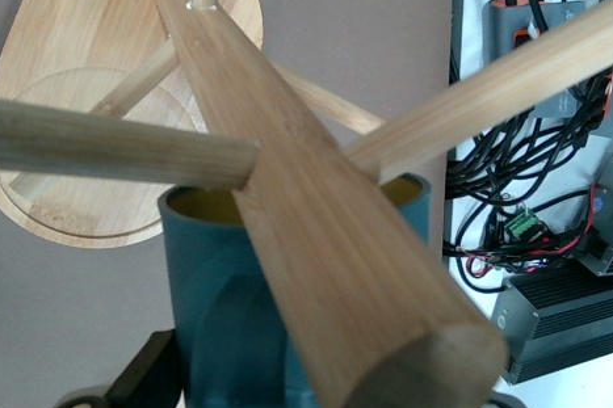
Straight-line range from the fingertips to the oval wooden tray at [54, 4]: 23 centimeters.
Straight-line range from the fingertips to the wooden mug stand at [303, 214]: 10 centimeters.
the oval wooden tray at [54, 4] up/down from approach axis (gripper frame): Up by 15 centimeters.
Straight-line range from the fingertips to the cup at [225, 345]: 6 centimeters.
